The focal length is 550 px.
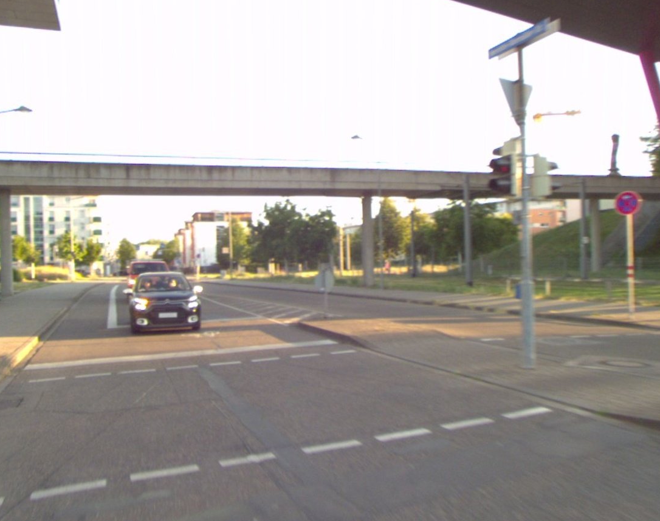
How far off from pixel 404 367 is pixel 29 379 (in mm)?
5974

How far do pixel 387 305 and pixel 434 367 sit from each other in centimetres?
1429

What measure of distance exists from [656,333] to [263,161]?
2275cm

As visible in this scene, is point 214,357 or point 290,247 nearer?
point 214,357

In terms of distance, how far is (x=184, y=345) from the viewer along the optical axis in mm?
11817

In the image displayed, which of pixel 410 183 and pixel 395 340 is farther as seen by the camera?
pixel 410 183

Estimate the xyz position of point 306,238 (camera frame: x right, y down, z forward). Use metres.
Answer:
(-2.07, -1.75, 44.21)

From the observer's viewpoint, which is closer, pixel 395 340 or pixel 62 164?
pixel 395 340

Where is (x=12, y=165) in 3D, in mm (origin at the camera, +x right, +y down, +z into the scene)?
(-15843, -4718, 26432)

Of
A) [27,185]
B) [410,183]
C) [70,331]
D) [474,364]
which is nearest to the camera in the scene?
[474,364]

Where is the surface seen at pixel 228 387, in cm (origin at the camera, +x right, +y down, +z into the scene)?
(-148, 181, 777)

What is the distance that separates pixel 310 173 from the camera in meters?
32.2

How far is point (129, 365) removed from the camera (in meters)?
9.55

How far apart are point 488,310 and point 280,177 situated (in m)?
16.5

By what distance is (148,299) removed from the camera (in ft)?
43.3

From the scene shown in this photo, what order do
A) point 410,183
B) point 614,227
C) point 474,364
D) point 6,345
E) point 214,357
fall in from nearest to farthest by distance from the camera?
point 474,364 → point 214,357 → point 6,345 → point 410,183 → point 614,227

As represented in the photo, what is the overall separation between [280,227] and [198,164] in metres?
20.7

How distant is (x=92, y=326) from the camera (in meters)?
15.5

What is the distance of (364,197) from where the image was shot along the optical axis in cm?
3541

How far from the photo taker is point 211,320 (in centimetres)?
1637

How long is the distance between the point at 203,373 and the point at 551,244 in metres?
52.0

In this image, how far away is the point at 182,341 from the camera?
487 inches

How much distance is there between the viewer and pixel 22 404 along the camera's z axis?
7069 millimetres
